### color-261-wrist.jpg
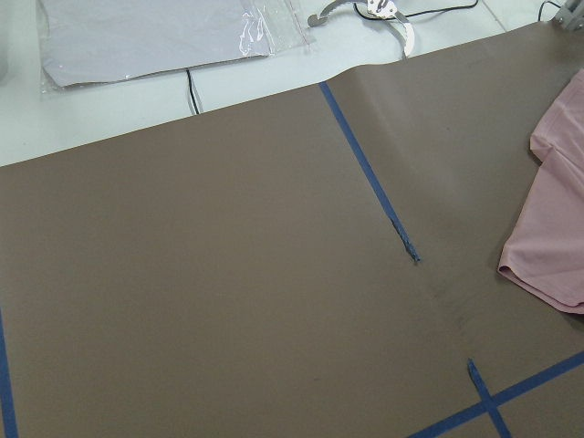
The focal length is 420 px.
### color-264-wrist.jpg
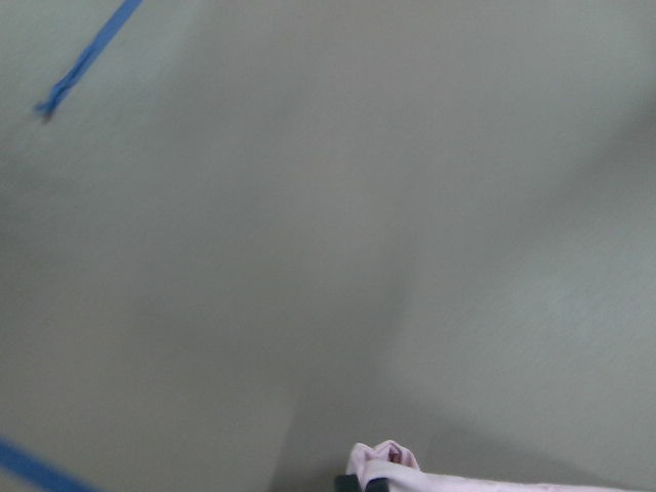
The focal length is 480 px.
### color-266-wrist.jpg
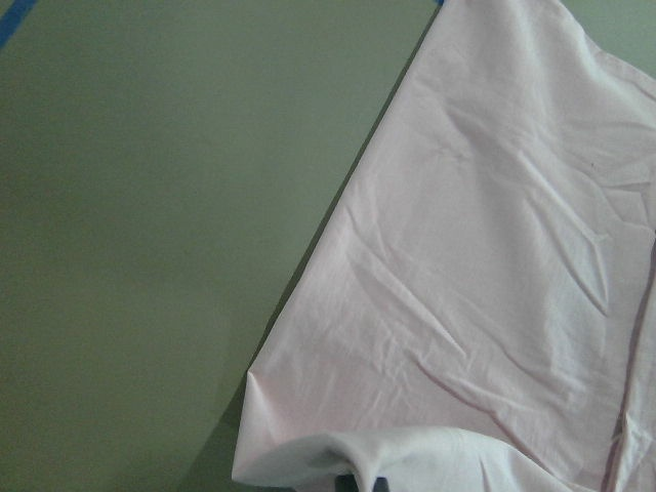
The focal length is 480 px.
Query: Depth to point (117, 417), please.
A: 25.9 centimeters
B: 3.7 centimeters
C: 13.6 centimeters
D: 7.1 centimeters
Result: A
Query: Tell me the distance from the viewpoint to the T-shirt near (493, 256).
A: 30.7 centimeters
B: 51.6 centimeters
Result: A
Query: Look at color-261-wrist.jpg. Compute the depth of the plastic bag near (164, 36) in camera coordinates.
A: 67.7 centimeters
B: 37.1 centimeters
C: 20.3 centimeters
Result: A
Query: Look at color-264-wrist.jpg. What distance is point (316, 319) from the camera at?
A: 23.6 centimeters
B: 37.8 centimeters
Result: A
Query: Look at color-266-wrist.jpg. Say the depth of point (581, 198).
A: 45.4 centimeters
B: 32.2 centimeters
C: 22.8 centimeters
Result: B
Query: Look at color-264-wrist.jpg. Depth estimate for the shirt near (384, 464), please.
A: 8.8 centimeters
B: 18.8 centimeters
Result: B
